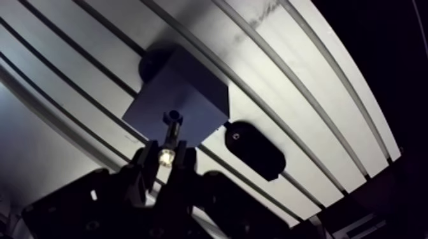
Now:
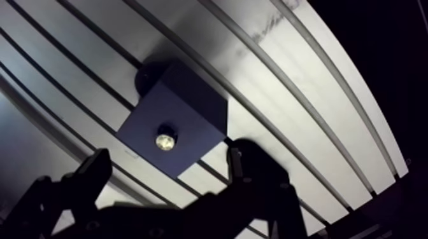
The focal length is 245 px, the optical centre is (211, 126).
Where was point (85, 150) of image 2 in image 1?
[84, 136]
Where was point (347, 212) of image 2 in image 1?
[342, 195]
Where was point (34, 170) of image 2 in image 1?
[33, 159]
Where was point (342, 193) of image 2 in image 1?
[337, 176]
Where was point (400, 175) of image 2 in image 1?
[393, 159]
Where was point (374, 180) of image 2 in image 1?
[368, 164]
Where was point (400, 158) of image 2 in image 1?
[393, 141]
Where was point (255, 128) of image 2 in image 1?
[251, 110]
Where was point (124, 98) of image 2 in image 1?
[127, 85]
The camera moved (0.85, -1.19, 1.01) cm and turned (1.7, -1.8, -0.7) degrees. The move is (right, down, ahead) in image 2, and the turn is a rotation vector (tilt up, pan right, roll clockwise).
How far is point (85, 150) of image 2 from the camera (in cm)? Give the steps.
Match in image 1: (84, 136)
Lens distortion: too large to triangulate
Depth by eye ~ 32.9 cm
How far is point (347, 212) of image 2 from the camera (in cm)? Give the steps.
Match in image 1: (342, 195)
Lens distortion: too large to triangulate
Depth by eye ~ 35.4 cm
